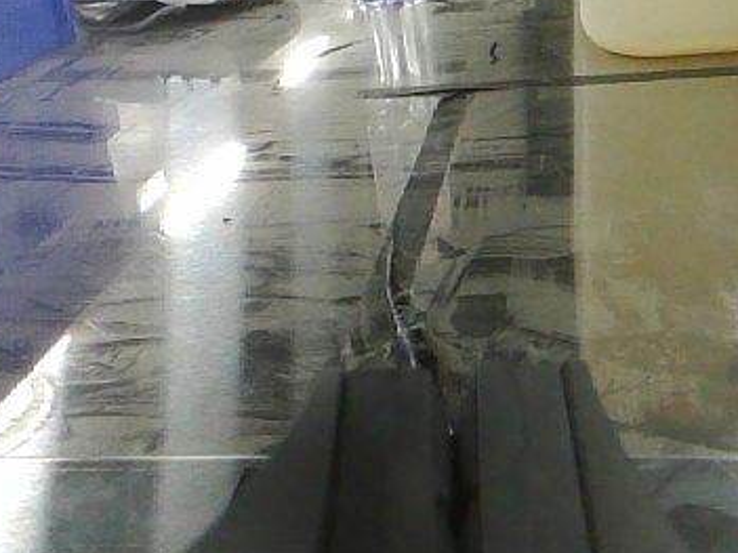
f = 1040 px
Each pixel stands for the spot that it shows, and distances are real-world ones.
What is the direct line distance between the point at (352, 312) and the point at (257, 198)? approx 4.7 inches
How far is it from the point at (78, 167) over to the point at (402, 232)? I get 7.7 inches.
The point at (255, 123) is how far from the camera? The depth is 21.5 inches.
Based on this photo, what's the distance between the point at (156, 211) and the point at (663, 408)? Approximately 9.8 inches.
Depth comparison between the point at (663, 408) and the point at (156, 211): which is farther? That's the point at (156, 211).
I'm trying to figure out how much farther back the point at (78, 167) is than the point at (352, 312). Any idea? Around 6.6 inches, I think.
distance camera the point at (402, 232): 15.6 inches, roughly.
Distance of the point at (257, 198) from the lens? The point at (257, 198) sits about 17.6 inches away.
